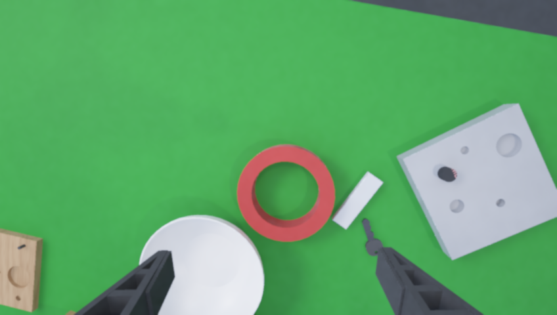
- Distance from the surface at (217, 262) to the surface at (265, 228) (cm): 8.6 centimetres
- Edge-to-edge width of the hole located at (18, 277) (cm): 3.1 centimetres
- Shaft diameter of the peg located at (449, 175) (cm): 1.5 centimetres
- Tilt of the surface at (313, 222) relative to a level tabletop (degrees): 0°
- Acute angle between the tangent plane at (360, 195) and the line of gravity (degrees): 90°
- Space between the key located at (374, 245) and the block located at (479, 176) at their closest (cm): 5.8 centimetres
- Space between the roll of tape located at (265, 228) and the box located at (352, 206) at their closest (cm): 0.9 centimetres
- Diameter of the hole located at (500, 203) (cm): 0.9 centimetres
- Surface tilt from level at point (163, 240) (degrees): 47°
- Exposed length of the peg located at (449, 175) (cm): 1.0 centimetres
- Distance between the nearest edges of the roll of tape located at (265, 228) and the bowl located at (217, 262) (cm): 1.1 centimetres
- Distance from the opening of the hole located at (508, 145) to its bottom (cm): 0.6 centimetres
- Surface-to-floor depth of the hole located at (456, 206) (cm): 0.6 centimetres
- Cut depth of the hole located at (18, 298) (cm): 0.4 centimetres
